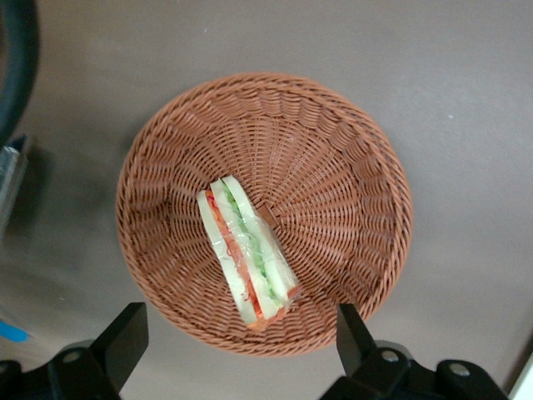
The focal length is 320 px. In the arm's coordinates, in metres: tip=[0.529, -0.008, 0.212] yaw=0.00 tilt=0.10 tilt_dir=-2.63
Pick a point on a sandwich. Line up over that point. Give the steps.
Sandwich: pixel (247, 249)
Going straight down, the gripper lands at: (269, 223)
Offset right in the picture ~ -0.018 m
Offset up in the picture ~ -0.015 m
Picture right, in the arm's axes = (cos(yaw), sin(yaw)) = (cos(0.00), sin(0.00)) = (1.000, 0.000)
Picture up, in the arm's axes = (-sin(yaw), cos(yaw)) = (0.000, 1.000)
Move = offset right * picture right + offset up * picture up = -0.018 * (1.000, 0.000) + (-0.015) * (0.000, 1.000) = (-0.018, -0.015) m
Target = tip + move = (0.529, -0.008) + (-0.018, -0.015) = (0.511, -0.023) m
Distance to move = sqrt((-0.018)**2 + (-0.015)**2) = 0.023 m
Lined up to begin with (within 0.02 m)? 0.023 >= 0.02, so no
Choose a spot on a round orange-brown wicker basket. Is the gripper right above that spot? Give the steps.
Round orange-brown wicker basket: pixel (350, 167)
Going straight down, the gripper lands at: (269, 223)
Offset right in the picture ~ 0.081 m
Offset up in the picture ~ 0.051 m
Picture right, in the arm's axes = (cos(yaw), sin(yaw)) = (cos(0.00), sin(0.00)) = (1.000, 0.000)
Picture up, in the arm's axes = (-sin(yaw), cos(yaw)) = (0.000, 1.000)
Move = offset right * picture right + offset up * picture up = 0.081 * (1.000, 0.000) + 0.051 * (0.000, 1.000) = (0.081, 0.051) m
Target = tip + move = (0.529, -0.008) + (0.081, 0.051) = (0.610, 0.043) m
Distance to move = sqrt(0.081**2 + 0.051**2) = 0.096 m
Lined up (within 0.02 m)? 0.096 >= 0.02, so no
